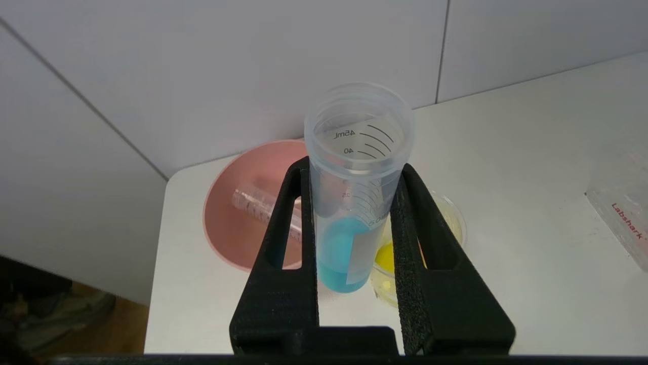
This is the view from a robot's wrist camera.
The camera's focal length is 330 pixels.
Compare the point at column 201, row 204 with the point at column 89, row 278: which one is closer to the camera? the point at column 201, row 204
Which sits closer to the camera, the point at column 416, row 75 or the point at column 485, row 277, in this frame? the point at column 485, row 277
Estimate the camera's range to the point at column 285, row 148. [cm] 37.2 centimeters
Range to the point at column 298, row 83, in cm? 38.8 centimeters
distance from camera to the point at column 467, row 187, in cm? 38.1 centimeters
